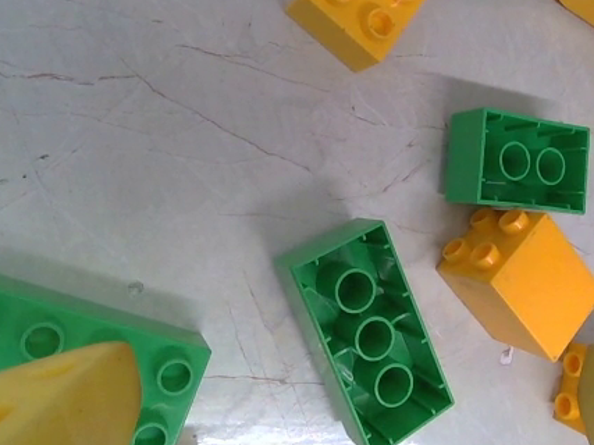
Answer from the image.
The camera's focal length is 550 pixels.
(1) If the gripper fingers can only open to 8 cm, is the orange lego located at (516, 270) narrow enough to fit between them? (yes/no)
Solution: Yes
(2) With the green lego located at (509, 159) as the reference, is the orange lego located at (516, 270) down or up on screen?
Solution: down
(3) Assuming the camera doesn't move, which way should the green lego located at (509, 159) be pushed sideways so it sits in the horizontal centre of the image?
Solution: left
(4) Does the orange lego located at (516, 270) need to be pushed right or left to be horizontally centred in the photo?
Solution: left
